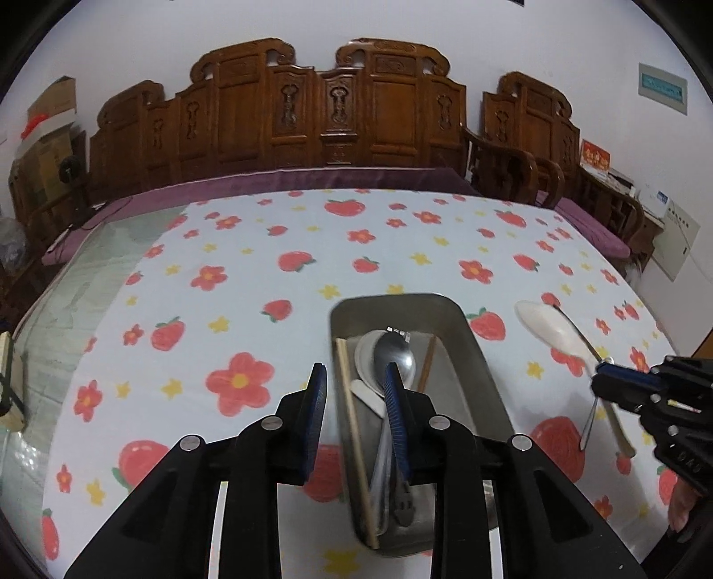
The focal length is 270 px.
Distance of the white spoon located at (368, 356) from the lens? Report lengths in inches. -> 9in
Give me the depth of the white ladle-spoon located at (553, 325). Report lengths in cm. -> 14cm
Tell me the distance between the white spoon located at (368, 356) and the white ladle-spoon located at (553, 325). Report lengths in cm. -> 15cm
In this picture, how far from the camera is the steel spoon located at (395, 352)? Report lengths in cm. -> 23cm
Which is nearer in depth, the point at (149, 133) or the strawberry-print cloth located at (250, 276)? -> The strawberry-print cloth located at (250, 276)
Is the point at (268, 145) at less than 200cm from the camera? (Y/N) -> Y
